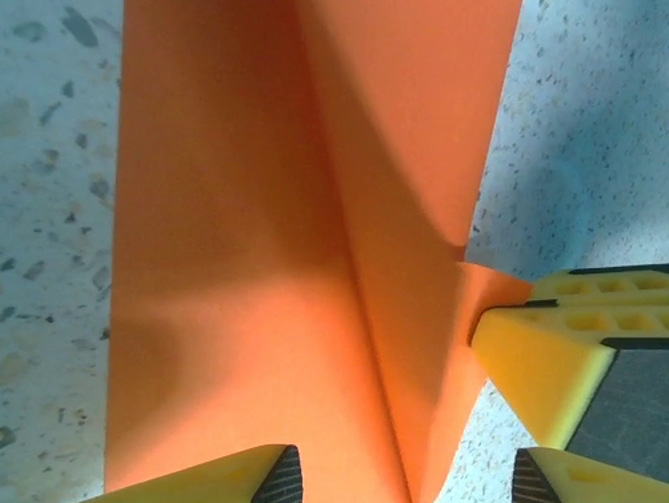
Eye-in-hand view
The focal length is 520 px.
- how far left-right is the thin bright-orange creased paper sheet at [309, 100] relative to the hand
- Left: 19 mm.
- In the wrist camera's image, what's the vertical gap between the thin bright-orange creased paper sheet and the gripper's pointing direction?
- Up: 58 mm.
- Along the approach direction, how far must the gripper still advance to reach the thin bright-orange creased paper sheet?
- Around 37 mm.
